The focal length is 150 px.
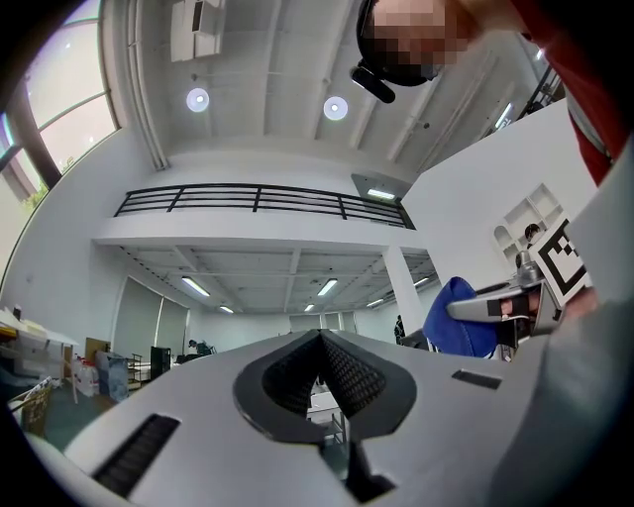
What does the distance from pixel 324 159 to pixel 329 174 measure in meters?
0.556

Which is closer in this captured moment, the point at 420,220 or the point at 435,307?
the point at 435,307

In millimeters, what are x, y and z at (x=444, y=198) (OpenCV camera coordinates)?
(2331, -1029, 2169)

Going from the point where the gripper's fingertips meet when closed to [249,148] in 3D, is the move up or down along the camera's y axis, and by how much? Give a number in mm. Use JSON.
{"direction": "up", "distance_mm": 2577}

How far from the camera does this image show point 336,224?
215.7 cm

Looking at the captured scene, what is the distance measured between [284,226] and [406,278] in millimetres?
1927

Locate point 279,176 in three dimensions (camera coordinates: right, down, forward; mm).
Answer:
(-734, -1538, 2720)

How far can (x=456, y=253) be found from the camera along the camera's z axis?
2.001 m

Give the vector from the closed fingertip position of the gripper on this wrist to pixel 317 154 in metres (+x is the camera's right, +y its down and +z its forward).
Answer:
(0.003, -2.525, 3.206)

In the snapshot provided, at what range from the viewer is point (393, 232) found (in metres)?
2.419

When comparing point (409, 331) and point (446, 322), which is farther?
point (409, 331)

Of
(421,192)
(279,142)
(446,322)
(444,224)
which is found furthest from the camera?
(279,142)

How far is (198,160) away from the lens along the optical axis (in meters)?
2.495

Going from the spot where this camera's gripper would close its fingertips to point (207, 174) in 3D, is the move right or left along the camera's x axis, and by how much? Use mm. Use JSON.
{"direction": "left", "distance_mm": 2170}

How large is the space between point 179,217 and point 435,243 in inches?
166.03

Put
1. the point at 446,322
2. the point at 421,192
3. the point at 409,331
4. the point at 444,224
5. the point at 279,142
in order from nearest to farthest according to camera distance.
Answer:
the point at 446,322, the point at 409,331, the point at 444,224, the point at 421,192, the point at 279,142

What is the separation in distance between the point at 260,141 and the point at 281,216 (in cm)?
271.4

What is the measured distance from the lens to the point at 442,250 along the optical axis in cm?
226.2

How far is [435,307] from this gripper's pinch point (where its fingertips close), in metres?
0.179

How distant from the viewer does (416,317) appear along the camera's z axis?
179.4 centimetres

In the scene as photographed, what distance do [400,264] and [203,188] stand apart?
358.7 centimetres

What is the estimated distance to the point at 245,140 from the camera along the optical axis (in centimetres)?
299.0

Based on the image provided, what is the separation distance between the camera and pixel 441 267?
7.429 feet

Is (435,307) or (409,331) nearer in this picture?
(435,307)

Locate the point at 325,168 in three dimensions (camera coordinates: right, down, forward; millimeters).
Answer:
(193, -1984, 3184)

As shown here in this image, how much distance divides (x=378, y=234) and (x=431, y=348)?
1728 millimetres

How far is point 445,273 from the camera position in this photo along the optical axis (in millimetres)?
2182
